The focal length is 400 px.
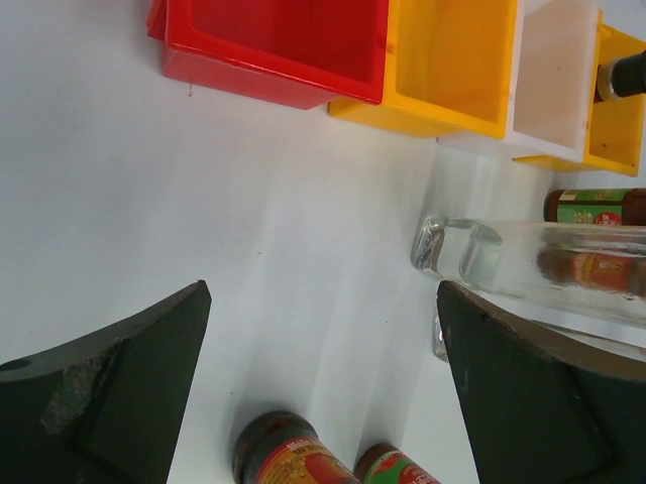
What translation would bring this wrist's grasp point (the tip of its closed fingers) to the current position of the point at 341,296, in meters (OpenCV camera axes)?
(0.014, 0.025, 0.177)

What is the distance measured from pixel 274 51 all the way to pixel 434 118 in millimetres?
121

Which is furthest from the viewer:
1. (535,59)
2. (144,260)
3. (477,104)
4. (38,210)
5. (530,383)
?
(535,59)

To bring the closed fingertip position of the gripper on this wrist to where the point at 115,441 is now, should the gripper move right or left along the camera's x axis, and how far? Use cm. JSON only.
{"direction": "left", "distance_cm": 4.4}

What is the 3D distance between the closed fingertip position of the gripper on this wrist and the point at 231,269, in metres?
0.14

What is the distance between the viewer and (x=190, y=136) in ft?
0.82

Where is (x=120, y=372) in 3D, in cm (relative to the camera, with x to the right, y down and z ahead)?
(-4.6, 2.9, 8.8)

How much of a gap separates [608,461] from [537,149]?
0.32m

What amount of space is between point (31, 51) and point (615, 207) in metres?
0.51

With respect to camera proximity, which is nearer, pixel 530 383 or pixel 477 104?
pixel 530 383

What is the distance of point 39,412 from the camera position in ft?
0.21

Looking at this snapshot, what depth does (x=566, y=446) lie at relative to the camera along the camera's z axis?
70 mm

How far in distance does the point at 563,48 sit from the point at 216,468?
46.9 cm

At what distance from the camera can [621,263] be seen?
9.46 inches

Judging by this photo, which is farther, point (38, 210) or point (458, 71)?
point (458, 71)

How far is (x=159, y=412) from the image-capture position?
0.11m

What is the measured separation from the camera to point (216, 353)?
0.899 feet

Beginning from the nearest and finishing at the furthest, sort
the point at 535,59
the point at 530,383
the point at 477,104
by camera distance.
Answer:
1. the point at 530,383
2. the point at 477,104
3. the point at 535,59

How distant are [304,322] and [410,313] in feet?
0.37

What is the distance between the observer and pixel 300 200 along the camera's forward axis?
29.8 centimetres

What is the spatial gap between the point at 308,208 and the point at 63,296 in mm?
168

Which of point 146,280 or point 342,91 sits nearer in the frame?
point 342,91

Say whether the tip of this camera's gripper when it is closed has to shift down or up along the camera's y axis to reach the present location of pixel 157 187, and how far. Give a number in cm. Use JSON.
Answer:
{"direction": "up", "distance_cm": 5.4}

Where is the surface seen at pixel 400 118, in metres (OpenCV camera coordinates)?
(0.054, -0.093, 0.288)

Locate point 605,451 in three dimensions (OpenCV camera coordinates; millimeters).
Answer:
(44, 33, 62)

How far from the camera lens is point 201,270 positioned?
263 millimetres

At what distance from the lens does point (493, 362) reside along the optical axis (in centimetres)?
10.0
